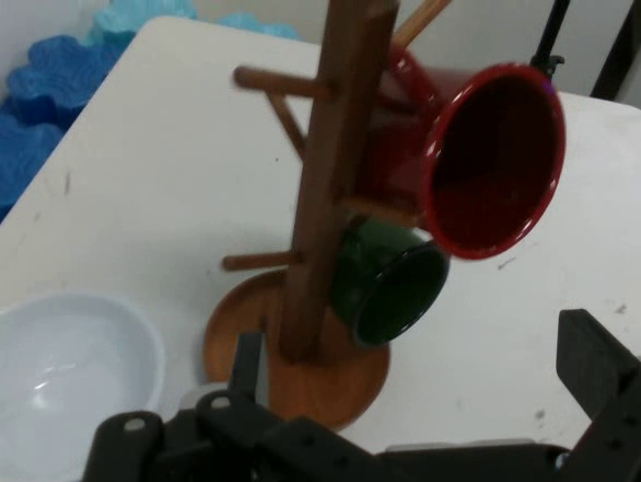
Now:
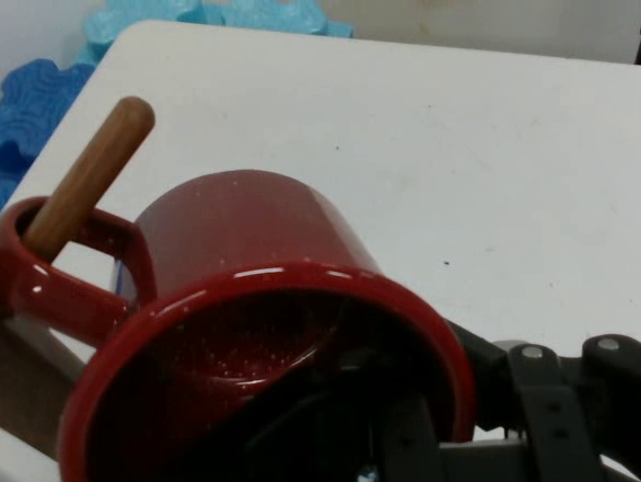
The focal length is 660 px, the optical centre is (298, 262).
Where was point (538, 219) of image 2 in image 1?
hidden
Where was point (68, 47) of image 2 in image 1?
[75, 32]
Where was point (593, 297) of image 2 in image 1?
hidden
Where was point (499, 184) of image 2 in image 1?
hidden
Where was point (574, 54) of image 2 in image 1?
hidden
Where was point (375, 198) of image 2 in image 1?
hidden
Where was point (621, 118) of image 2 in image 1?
hidden
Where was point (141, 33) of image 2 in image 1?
[165, 24]
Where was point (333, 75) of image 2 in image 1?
hidden
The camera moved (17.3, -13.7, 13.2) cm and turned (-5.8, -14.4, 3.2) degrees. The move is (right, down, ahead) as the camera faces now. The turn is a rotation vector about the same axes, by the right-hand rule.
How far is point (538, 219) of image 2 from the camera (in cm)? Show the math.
In image 1: hidden, so can't triangulate
Depth ≈ 44.7 cm
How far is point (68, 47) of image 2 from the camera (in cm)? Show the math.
In image 1: (75, 32)
Lens distortion: small
With the camera's turn undone = (75, 32) rotated by (5.8, 14.4, -3.2) degrees = (230, -23)
Disparity in x = 230 - 68 = 162 px
Pixels from centre = 230 - 298 = -68 px
Depth = (focal length × move right - pixels from centre × move ahead) / disparity = (660 × 17.3 - (-68) × 13.2) / 162 = (11418 - (-897.6)) / 162 = 12315.6 / 162 = 76.0 cm
